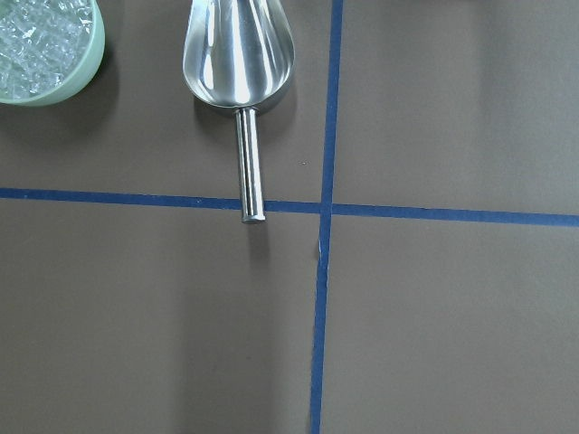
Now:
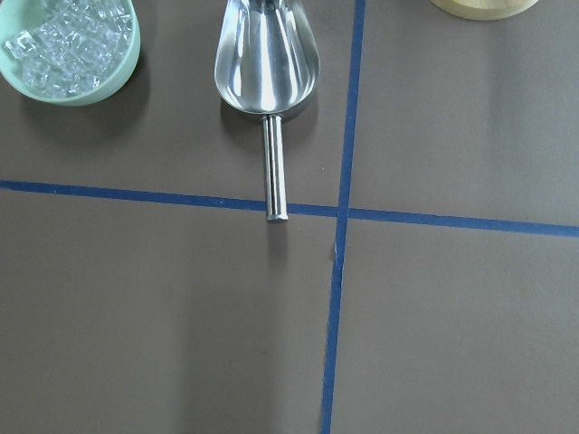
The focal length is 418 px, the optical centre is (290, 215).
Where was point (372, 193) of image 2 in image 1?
[356, 186]
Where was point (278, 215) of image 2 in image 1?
[254, 216]
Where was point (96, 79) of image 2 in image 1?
[58, 76]
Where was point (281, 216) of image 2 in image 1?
[257, 217]
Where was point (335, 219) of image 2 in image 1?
[318, 216]
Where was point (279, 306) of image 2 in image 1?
[262, 309]
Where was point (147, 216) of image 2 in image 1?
[121, 219]
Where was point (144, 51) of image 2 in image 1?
[110, 44]
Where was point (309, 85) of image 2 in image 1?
[285, 74]
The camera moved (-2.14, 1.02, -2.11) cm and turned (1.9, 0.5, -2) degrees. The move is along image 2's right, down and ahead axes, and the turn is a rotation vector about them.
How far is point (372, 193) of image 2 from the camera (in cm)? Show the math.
Same point in image 1: (356, 186)
Lens distortion: small
Without the rotation = (356, 186) rotated by (-1.9, -0.5, 2) degrees = (353, 202)
Parallax in x = 353 - 372 = -19 px
Pixels from centre = 353 - 290 = 63 px
Depth = (focal length × move right - pixels from centre × move ahead) / parallax = (418 × (-2.14) - 63 × (-2.11)) / (-19) = (-894.52 - (-132.93)) / (-19) = -761.59 / (-19) = 40.1 cm
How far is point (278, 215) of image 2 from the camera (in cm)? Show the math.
Same point in image 1: (254, 216)
Lens distortion: small
Without the rotation = (254, 216) rotated by (-1.9, -0.5, 2) degrees = (250, 229)
Parallax in x = 250 - 278 = -28 px
Pixels from centre = 250 - 290 = -40 px
Depth = (focal length × move right - pixels from centre × move ahead) / parallax = (418 × (-2.14) - (-40) × (-2.11)) / (-28) = (-894.52 - 84.4) / (-28) = -978.92 / (-28) = 35.0 cm
